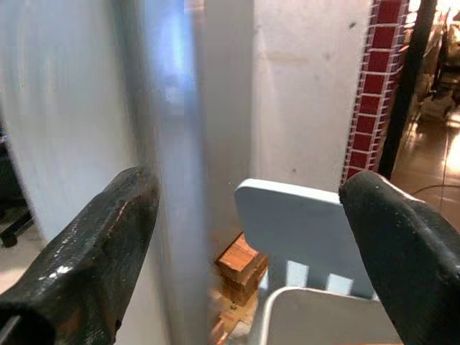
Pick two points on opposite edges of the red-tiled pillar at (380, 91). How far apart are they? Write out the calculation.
Physical size ≈ 8.9 cm
Edge pixels: (358, 88), (392, 94)
Size in the image = √((392 - 358)² + (94 - 88)²) = 35 px
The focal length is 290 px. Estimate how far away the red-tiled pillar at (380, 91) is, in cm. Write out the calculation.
Distance from the camera = focal length · physical size / size in the image = 290 · 8.9 / 35 = 73.7 cm
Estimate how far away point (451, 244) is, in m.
0.06
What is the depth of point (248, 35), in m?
0.85
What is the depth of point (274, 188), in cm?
51.6
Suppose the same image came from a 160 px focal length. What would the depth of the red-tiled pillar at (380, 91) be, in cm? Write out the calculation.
Distance from the camera = focal length · physical size / size in the image = 160 · 8.9 / 35 = 40.7 cm
